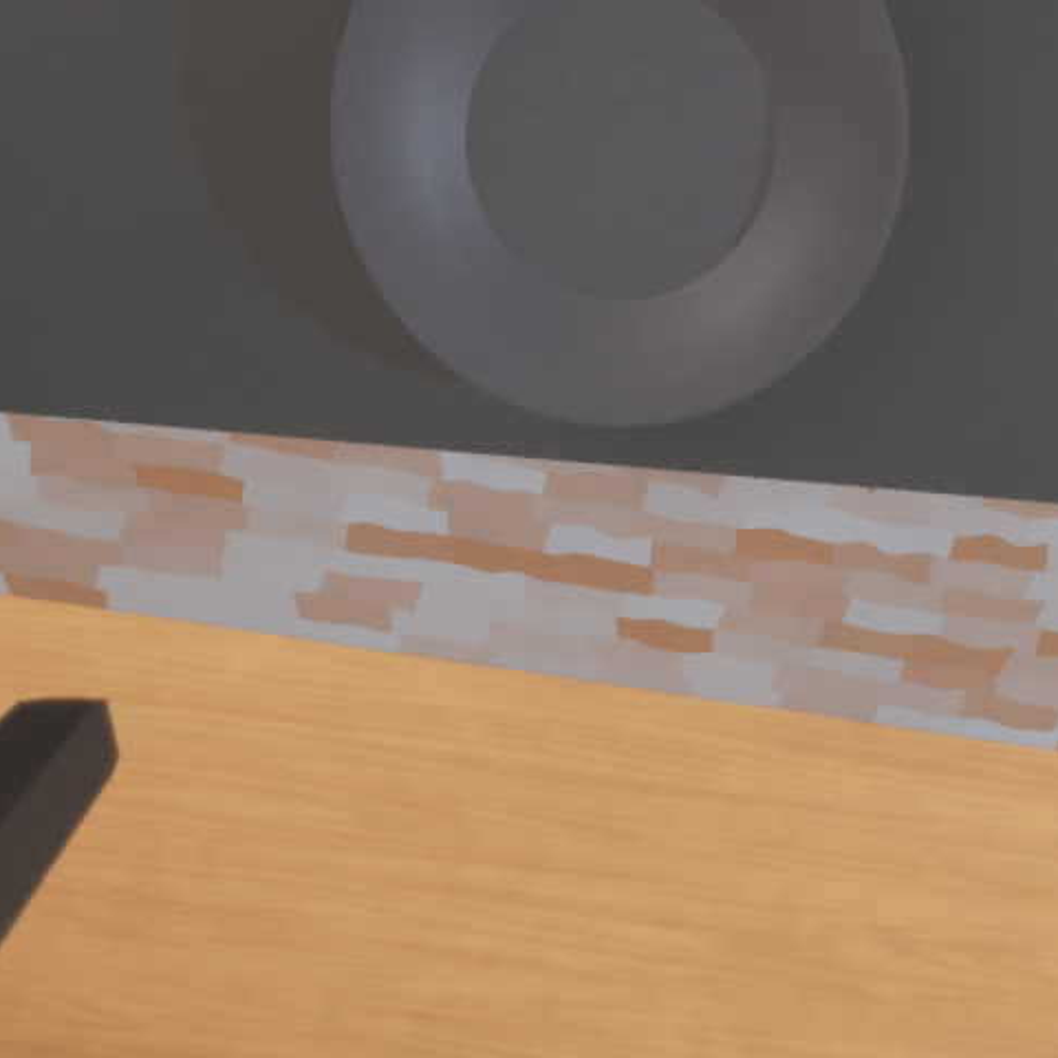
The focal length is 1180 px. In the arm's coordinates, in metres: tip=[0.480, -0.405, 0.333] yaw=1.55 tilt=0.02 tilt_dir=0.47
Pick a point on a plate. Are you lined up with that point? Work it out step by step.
Plate: pixel (620, 188)
Going straight down, the gripper lands at: (655, 158)
Gap right in the picture ≈ -0.011 m
Gap up in the picture ≈ -0.009 m
Picture right, in the arm's axes = (cos(yaw), sin(yaw)) = (cos(1.55), sin(1.55)) = (0.021, 1.000)
Picture up, in the arm's axes = (-sin(yaw), cos(yaw)) = (-1.000, 0.021)
Move = gap right * picture right + gap up * picture up = -0.011 * (0.021, 1.000) + (-0.009) * (-1.000, 0.021) = (0.009, -0.011) m
Target = tip + move = (0.480, -0.405) + (0.009, -0.011) = (0.489, -0.416) m
Distance to move = sqrt(0.009^2 + (-0.011)^2) = 0.014 m
Lined up (within 0.02 m)? 0.014 < 0.02, so yes
